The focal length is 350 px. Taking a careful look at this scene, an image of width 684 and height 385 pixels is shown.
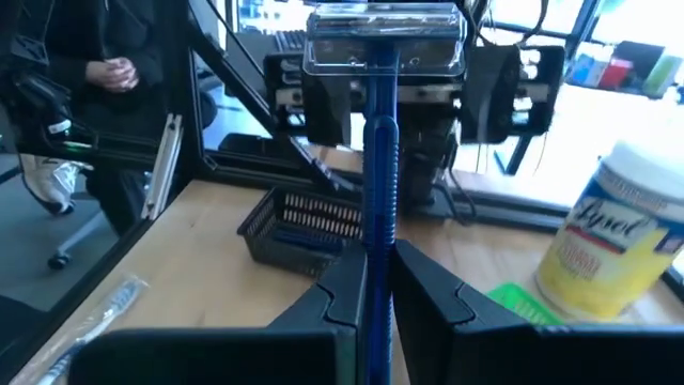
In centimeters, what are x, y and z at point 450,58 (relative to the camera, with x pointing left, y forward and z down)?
(-2.8, 9.7, -3.8)

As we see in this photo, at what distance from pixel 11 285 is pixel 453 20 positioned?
1698mm

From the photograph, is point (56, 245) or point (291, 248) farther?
point (56, 245)

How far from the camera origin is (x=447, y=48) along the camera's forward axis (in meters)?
0.095

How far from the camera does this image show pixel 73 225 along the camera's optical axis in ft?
4.879

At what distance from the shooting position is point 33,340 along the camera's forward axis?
0.308 meters

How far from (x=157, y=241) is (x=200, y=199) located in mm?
97

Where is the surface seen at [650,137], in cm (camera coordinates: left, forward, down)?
(-31.3, 35.9, -5.8)

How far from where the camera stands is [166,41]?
0.438 meters

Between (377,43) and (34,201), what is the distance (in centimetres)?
207.5

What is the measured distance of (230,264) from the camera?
417 mm

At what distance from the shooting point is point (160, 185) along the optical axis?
1.569 feet

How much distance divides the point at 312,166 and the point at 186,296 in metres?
0.244

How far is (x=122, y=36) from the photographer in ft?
3.745

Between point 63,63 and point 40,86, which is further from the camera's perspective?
point 63,63

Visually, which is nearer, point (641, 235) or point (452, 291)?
point (452, 291)

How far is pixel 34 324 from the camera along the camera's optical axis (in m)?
0.325
